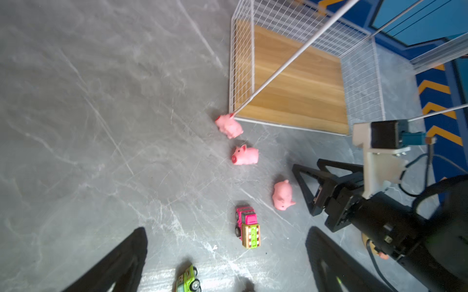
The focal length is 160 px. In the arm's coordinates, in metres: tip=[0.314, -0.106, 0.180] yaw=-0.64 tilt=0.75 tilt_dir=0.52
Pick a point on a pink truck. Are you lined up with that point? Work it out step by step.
Pink truck: at (247, 228)
Going straight down, the gripper lands at: (187, 203)
Offset right in the image ≈ 0.084 m
Offset up in the image ≈ -0.034 m
Image right, in the arm's axes = (cos(yaw), sin(yaw)) = (cos(-0.64), sin(-0.64)) = (0.802, -0.597)
Image up, in the arm's axes = (-sin(yaw), cos(yaw)) = (0.597, 0.802)
Move = offset right · image right + offset up · image up = 0.084 · (0.802, -0.597) + (-0.034) · (0.597, 0.802) = (0.047, -0.077) m
New position = tip + move = (0.314, -0.106) + (0.047, -0.077) = (0.361, -0.183) m
Length of the move = √(0.047² + (-0.077)²) = 0.090 m
Lined up (within 0.02 m)? 0.090 ≥ 0.02, so no
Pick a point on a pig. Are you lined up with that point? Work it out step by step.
Pig: at (283, 201)
Going straight down, the gripper lands at: (187, 203)
Offset right in the image ≈ 0.158 m
Offset up in the image ≈ -0.002 m
Image right, in the arm's axes = (cos(yaw), sin(yaw)) = (cos(-0.64), sin(-0.64)) = (0.802, -0.597)
Image up, in the arm's axes = (-sin(yaw), cos(yaw)) = (0.597, 0.802)
Move = offset right · image right + offset up · image up = 0.158 · (0.802, -0.597) + (-0.002) · (0.597, 0.802) = (0.126, -0.096) m
New position = tip + move = (0.314, -0.106) + (0.126, -0.096) = (0.440, -0.202) m
Length of the move = √(0.126² + (-0.096)²) = 0.158 m
Lined up (within 0.02 m)? 0.158 ≥ 0.02, so no
